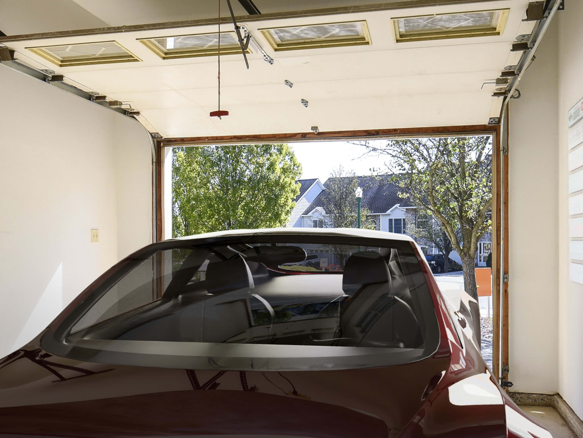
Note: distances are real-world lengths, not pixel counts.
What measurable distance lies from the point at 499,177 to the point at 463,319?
3.82 metres

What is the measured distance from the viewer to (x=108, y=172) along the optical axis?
649 cm

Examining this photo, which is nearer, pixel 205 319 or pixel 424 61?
pixel 205 319

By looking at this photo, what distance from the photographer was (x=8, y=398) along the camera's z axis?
132 cm

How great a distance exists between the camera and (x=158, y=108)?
5.73 meters

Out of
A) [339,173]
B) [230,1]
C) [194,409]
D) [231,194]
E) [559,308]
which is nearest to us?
[194,409]

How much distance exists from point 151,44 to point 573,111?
3021 mm

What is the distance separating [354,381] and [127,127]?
5.81 metres

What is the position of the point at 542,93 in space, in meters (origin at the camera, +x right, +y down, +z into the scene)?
(2.17, -1.08, 5.80)

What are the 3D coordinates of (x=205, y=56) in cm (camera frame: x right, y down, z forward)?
(-57, -105, 427)

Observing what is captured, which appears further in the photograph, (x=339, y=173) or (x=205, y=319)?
(x=339, y=173)

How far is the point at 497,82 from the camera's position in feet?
16.3

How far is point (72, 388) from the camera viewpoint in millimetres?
1354

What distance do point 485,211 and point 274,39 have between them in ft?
20.4

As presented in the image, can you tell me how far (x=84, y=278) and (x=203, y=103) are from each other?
6.25 ft

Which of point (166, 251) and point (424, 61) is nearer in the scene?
point (166, 251)

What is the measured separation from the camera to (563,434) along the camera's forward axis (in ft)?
15.0

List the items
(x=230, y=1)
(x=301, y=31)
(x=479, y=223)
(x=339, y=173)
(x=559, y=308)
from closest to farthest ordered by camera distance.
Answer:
(x=301, y=31), (x=230, y=1), (x=559, y=308), (x=479, y=223), (x=339, y=173)

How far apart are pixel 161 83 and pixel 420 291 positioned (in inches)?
144

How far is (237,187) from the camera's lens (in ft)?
45.5

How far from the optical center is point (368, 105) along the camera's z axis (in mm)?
5733

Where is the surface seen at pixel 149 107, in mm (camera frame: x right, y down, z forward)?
(-1258, -972, 5730)

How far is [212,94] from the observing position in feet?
17.7
